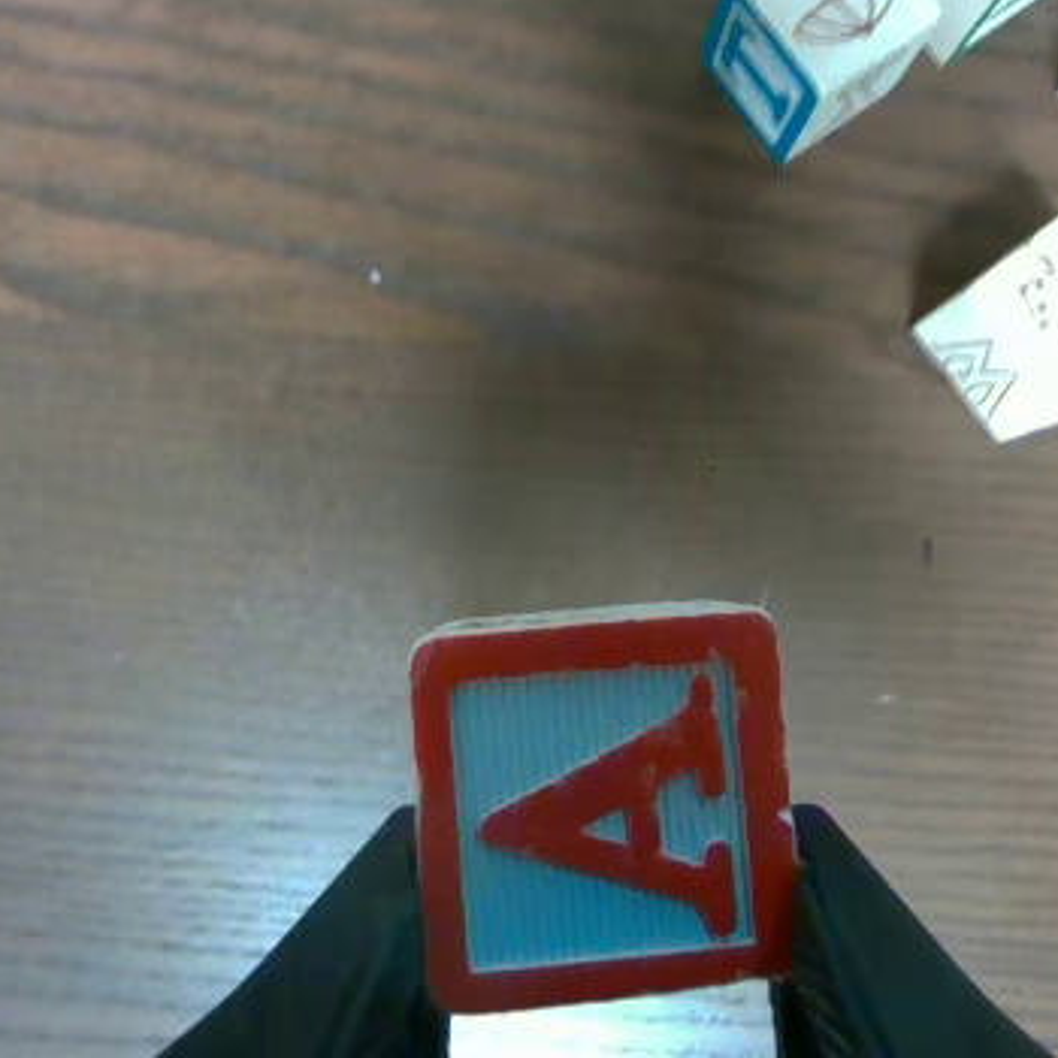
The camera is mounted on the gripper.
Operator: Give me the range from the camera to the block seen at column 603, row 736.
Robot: 3.1 inches
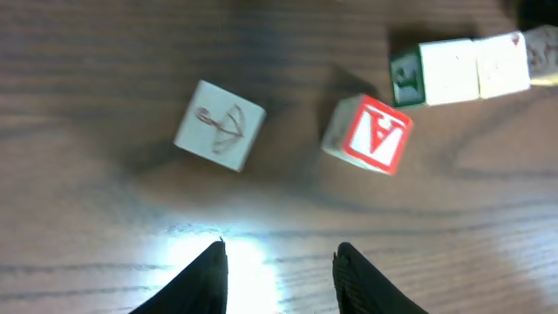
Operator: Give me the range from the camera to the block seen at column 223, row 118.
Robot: 4.8 inches
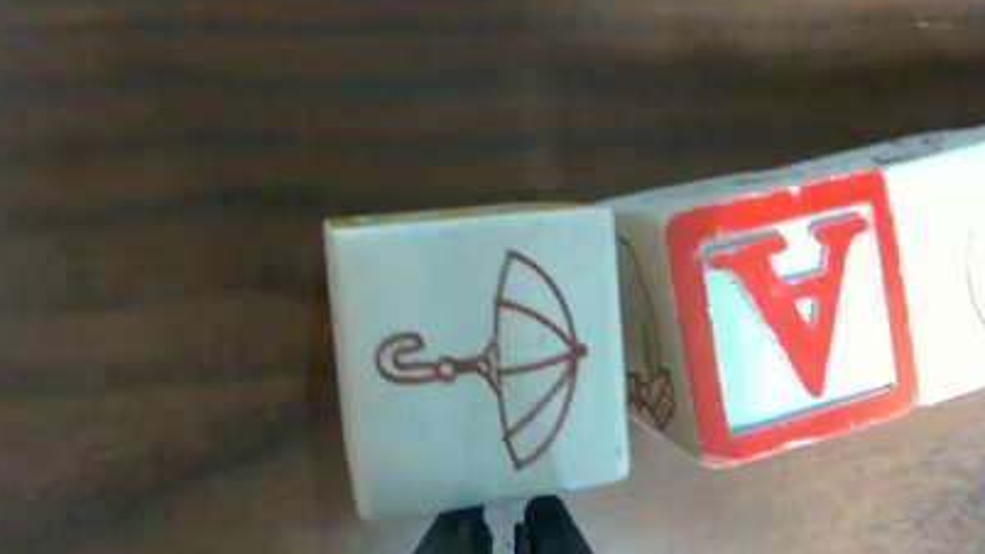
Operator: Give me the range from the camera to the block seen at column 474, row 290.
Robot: 3.2 inches
